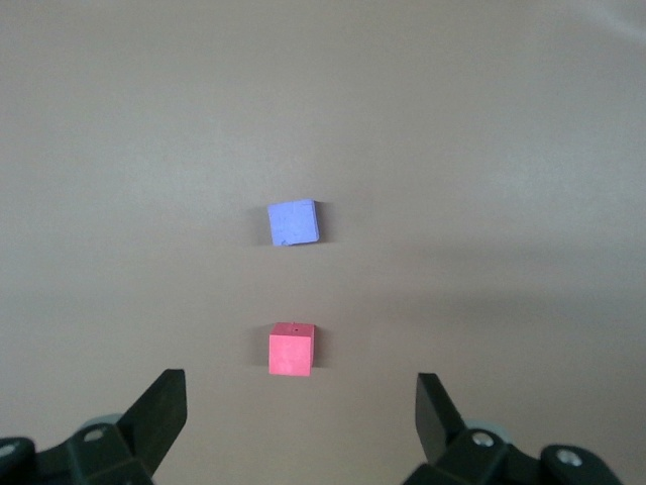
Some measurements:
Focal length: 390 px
Give a pixel on the purple-blue cube, and its distance along the optical axis in centimeters.
x=293, y=223, 54.2 centimetres
how far is it pixel x=360, y=213 to pixel x=403, y=340
Answer in centimeters. Number only.
20.8
Let me know the depth of the pinkish-red cube. Answer in centimeters. Number only.
56.1
Report the depth value at pixel x=277, y=368. Answer in centimeters. Number only.
56.5
